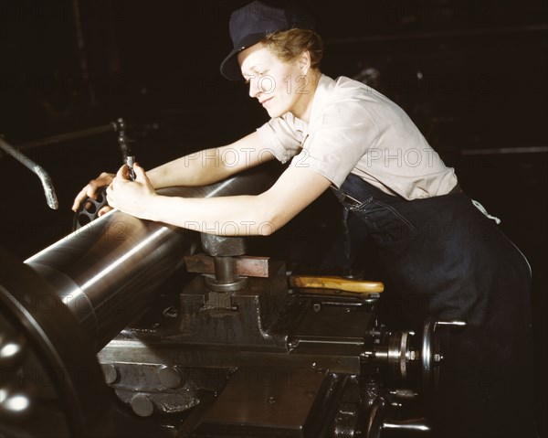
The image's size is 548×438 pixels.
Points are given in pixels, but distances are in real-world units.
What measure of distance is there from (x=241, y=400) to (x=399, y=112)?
900 millimetres

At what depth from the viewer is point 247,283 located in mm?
1313

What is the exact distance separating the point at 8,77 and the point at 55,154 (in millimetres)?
562

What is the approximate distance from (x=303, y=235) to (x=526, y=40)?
10.5 feet

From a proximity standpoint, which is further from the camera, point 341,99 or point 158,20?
point 158,20

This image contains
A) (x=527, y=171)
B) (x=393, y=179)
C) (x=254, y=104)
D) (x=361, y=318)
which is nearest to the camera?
(x=361, y=318)

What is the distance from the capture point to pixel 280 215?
1356 mm

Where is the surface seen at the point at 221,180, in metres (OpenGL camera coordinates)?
(-0.17, 0.12, -1.91)

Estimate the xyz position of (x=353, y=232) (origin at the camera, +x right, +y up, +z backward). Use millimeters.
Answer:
(328, -56, -2479)

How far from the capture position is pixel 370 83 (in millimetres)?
3426

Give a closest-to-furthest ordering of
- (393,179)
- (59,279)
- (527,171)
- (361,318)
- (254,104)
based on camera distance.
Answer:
1. (59,279)
2. (361,318)
3. (393,179)
4. (254,104)
5. (527,171)

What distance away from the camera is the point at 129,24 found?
4.33 m

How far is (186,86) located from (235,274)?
11.8 feet

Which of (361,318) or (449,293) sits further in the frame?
(449,293)

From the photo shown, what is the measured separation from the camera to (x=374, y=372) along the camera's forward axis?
1.30m

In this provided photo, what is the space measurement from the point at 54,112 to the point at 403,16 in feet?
10.2

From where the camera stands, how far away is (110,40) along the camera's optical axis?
3863mm

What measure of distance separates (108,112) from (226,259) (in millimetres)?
2465

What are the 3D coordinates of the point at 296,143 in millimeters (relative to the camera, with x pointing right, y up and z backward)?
(71, 240, -1909)

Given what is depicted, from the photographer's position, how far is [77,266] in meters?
1.12

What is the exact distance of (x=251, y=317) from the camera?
1.24 metres

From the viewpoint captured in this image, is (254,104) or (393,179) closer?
(393,179)

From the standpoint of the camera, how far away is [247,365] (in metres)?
1.24
